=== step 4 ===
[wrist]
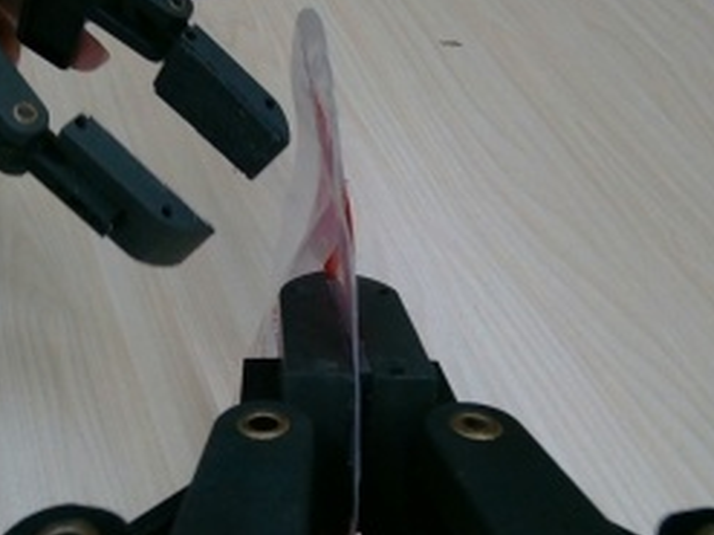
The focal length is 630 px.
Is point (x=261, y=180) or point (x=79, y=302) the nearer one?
point (x=79, y=302)
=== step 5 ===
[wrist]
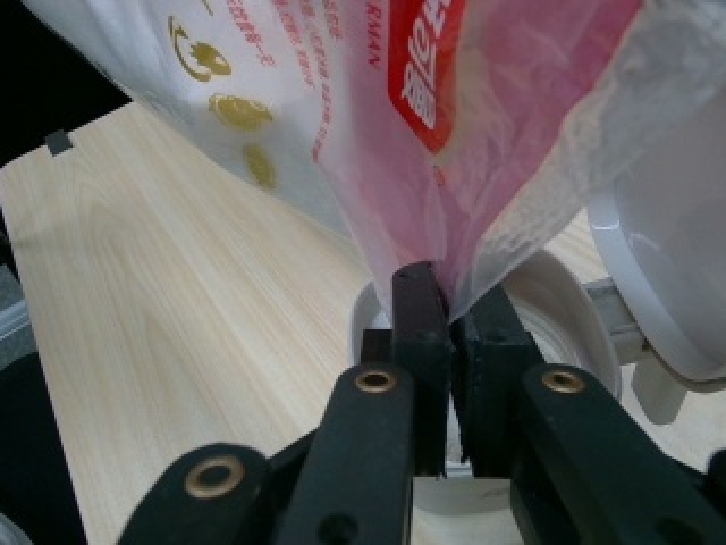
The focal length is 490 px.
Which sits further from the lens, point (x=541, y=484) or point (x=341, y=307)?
point (x=341, y=307)
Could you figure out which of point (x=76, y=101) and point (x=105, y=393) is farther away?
point (x=76, y=101)
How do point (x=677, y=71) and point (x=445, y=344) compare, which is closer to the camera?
point (x=677, y=71)
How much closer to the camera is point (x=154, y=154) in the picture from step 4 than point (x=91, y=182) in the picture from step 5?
80 mm
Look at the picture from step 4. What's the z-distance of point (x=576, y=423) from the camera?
328 mm
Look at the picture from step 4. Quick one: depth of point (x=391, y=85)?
426 mm
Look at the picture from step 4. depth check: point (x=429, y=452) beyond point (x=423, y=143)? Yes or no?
no
